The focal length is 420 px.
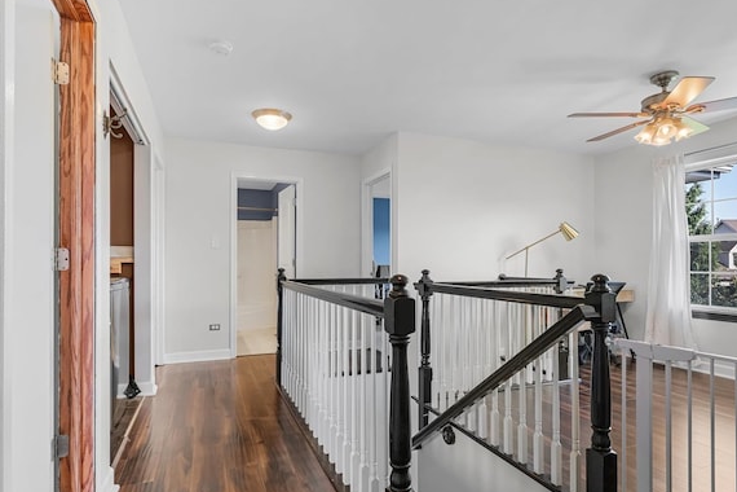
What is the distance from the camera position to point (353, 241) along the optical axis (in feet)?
17.3

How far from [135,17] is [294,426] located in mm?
2582

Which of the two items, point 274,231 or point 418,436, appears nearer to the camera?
point 418,436

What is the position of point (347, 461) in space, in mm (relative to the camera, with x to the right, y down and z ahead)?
(-103, 1028, 1953)

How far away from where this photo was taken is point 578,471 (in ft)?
6.79

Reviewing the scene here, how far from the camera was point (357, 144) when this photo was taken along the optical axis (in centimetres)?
487

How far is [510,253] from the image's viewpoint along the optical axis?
502 cm

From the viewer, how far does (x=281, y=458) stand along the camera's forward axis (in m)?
2.18

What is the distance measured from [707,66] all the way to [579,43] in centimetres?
112

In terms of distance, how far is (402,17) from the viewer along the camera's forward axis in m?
2.38

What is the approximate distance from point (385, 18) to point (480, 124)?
7.02ft

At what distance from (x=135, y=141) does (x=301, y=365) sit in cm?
214

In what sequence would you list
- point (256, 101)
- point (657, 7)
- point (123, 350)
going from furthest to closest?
point (256, 101) > point (123, 350) > point (657, 7)

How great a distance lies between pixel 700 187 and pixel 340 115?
393cm

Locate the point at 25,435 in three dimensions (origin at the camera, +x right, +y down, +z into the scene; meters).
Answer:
(-1.10, 0.61, 1.29)

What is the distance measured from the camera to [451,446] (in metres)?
2.71

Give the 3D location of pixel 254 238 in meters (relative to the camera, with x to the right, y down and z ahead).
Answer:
(-1.89, -0.11, 6.81)

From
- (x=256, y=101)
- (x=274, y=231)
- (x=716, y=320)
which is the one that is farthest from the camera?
(x=274, y=231)

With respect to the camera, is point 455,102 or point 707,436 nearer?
point 707,436

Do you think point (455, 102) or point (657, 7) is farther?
point (455, 102)

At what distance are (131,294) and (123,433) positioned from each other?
3.81ft

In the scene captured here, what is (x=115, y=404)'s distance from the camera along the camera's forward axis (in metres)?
2.67

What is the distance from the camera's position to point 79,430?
60.8 inches
